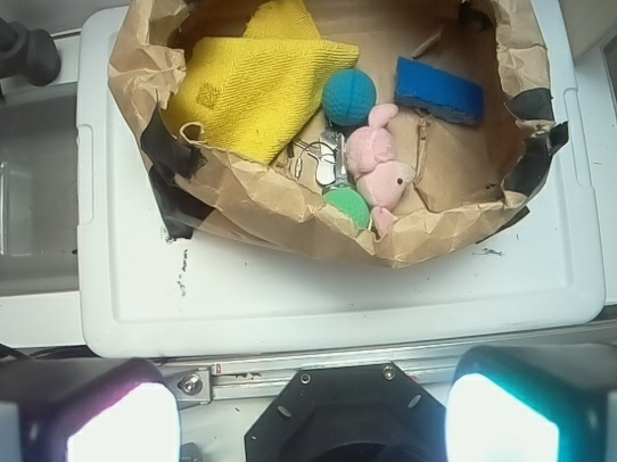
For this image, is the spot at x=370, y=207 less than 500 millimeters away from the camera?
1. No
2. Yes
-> 2. Yes
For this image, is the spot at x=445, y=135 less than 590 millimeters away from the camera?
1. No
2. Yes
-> 2. Yes
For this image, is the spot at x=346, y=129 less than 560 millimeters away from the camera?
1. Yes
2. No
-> 1. Yes
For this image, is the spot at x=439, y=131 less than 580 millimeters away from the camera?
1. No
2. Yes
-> 2. Yes
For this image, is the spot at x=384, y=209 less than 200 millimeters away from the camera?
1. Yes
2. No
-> 2. No
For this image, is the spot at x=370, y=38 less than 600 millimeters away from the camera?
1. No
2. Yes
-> 2. Yes
